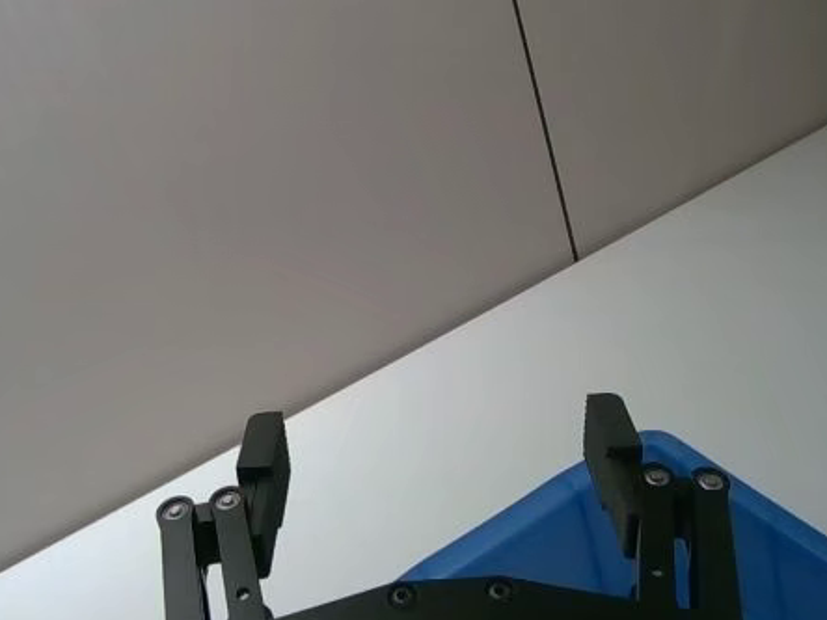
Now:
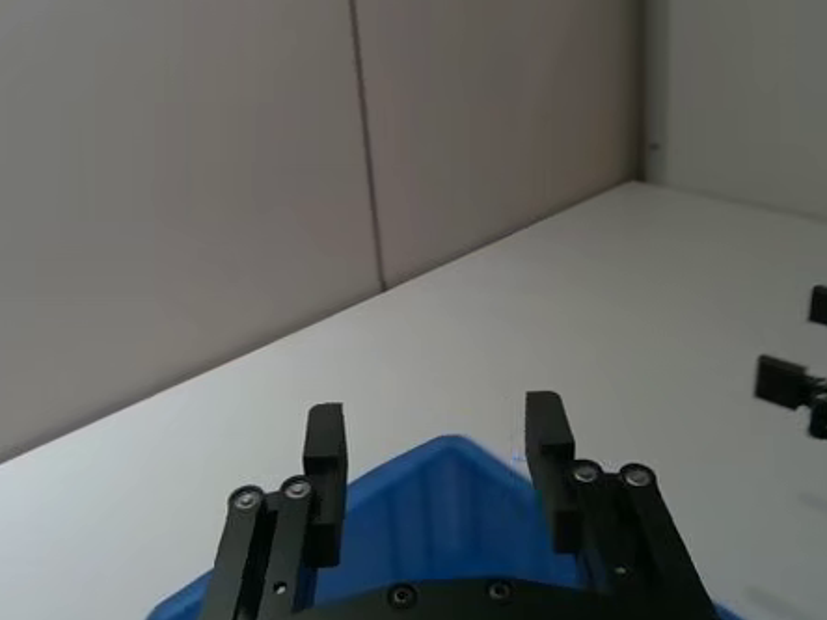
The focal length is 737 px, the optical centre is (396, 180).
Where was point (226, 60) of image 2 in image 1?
[370, 38]
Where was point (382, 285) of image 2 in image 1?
[575, 254]
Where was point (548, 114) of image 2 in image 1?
[753, 38]
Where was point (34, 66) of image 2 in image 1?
[181, 75]
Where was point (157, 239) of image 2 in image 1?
[326, 231]
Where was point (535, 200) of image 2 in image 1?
[748, 139]
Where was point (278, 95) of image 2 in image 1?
[431, 66]
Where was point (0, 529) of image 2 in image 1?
hidden
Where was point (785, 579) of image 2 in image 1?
out of view
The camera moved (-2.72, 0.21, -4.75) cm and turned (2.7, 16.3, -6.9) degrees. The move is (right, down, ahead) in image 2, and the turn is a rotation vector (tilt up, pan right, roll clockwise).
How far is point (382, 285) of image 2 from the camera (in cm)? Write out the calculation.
In image 1: (575, 254)
Lens distortion: small
With the camera's turn undone = (575, 254) rotated by (-2.7, -16.3, 6.9) degrees = (351, 295)
Disparity in x = 351 - 382 = -31 px
Pixels from centre = 351 - 396 = -45 px
Depth = (focal length * move right - pixels from centre * move ahead) / disparity = (737 * (-2.72) - (-45) * (-4.75)) / (-31) = (-2004.64 - 213.75) / (-31) = -2218.39 / (-31) = 71.6 cm
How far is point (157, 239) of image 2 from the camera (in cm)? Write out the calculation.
In image 1: (326, 231)
Lens distortion: small
With the camera's turn undone = (326, 231) rotated by (-2.7, -16.3, 6.9) degrees = (94, 248)
Disparity in x = 94 - 157 = -63 px
Pixels from centre = 94 - 396 = -302 px
Depth = (focal length * move right - pixels from centre * move ahead) / disparity = (737 * (-2.72) - (-302) * (-4.75)) / (-63) = (-2004.64 - 1434.5) / (-63) = -3439.14 / (-63) = 54.6 cm
